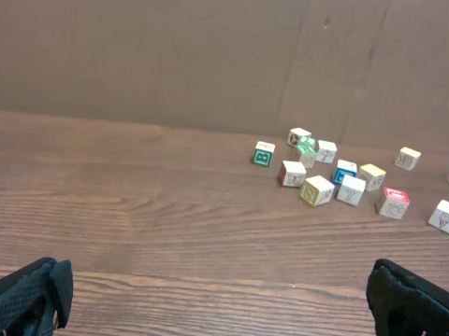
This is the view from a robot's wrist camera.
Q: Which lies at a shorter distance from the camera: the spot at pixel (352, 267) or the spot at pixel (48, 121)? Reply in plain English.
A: It looks like the spot at pixel (352, 267) is nearer.
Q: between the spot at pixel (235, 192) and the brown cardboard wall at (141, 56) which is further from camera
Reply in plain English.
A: The brown cardboard wall at (141, 56) is the more distant one.
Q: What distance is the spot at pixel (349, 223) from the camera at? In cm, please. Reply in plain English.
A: Close to 41.7 cm.
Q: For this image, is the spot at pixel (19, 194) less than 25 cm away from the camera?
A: no
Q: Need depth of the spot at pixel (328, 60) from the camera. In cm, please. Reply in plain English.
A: That's 57.4 cm.
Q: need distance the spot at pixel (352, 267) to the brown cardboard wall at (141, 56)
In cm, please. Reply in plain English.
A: Estimated: 49.2 cm.
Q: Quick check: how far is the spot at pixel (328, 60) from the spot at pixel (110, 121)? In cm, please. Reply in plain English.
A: I get 43.7 cm.
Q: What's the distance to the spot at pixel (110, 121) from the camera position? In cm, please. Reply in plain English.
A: Roughly 60.3 cm from the viewpoint.
